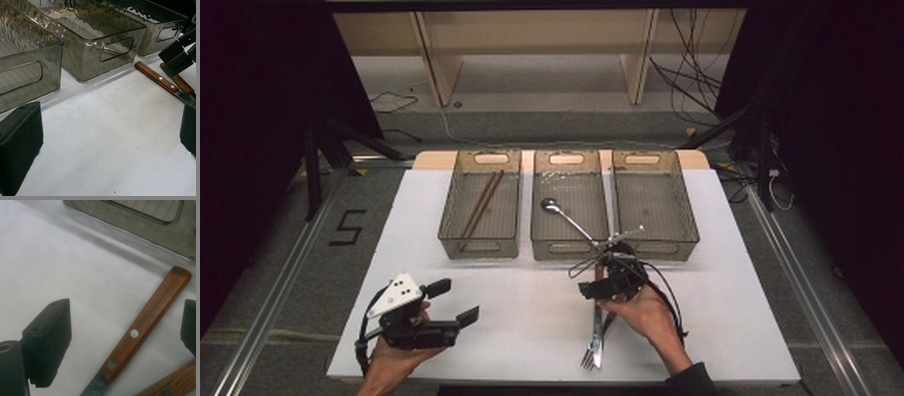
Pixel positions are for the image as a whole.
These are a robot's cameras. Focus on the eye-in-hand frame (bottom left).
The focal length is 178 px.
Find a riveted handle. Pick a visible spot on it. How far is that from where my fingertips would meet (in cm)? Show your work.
Where the fingertips would meet: at (124, 308), depth ≈ 11.2 cm
Riveted handle: at (149, 310), depth ≈ 12.8 cm
Ahead = object depth - fingertip depth = 12.8 - 11.2 = 1.6 cm
Right of the fingertips ≈ 2.0 cm
Down from the fingertips ≈ 0.3 cm
Total distance = sqrt(ahead^2 + right^2 + down^2) = sqrt(1.6^2 + 2.0^2 + 0.3^2) = 2.6 cm
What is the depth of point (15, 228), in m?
0.18
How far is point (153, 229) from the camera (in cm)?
13.1
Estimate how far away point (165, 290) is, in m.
0.13
